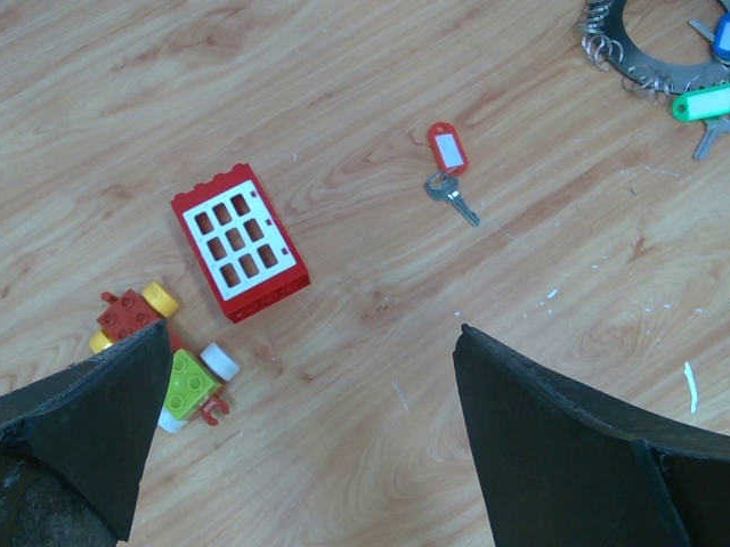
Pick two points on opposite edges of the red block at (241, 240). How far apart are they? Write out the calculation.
True size ~ 6.1 cm
Opposite edges: (200, 261), (280, 222)
Size in the image = sqrt((280 - 200)**2 + (261 - 222)**2) = 89 px
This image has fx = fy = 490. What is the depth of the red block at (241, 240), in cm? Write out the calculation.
Distance from the camera = focal length * true size / size in the image = 490 * 6.1 / 89 = 33.6 cm
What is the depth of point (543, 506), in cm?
9.2
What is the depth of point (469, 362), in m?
0.137
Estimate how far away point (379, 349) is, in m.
0.349
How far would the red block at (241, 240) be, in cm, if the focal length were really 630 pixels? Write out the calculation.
Distance from the camera = focal length * true size / size in the image = 630 * 6.1 / 89 = 43.2 cm
